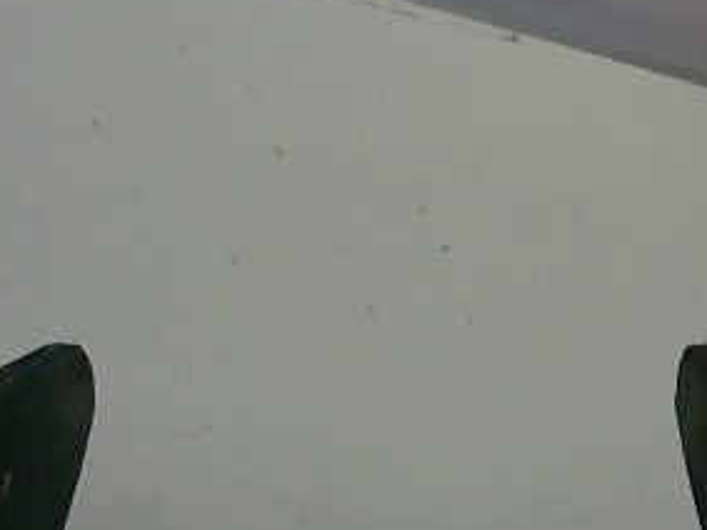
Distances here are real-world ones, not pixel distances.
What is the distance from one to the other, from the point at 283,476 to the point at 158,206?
15.0 centimetres

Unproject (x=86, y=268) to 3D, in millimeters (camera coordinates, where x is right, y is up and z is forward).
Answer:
(-122, -2, 459)

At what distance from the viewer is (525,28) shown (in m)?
0.746

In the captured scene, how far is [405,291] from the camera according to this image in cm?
52.5

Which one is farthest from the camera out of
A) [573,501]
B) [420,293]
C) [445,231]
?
[445,231]

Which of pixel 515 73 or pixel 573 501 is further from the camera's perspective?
pixel 515 73

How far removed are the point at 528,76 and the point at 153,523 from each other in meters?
0.414

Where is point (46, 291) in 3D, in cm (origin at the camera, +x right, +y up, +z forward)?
(-13.6, -1.2, 44.5)

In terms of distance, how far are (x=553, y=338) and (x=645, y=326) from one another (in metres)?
0.073

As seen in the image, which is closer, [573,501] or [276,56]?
[573,501]

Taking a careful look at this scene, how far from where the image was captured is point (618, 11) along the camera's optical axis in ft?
2.440

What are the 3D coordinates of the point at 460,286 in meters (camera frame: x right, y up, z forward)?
(0.060, -0.012, 0.542)

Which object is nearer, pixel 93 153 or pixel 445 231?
pixel 93 153

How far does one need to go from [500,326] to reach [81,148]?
0.239m

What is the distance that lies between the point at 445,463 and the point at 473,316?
93mm

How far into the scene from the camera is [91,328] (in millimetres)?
443

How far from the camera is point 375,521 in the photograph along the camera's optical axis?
1.456ft

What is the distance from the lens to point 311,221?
527mm

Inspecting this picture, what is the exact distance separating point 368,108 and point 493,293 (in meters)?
0.138

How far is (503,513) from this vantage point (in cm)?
47.1

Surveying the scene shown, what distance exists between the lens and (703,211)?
0.669m

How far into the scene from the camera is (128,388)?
43.5 centimetres

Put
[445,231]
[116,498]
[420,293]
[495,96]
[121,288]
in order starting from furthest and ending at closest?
[495,96] > [445,231] > [420,293] > [121,288] > [116,498]
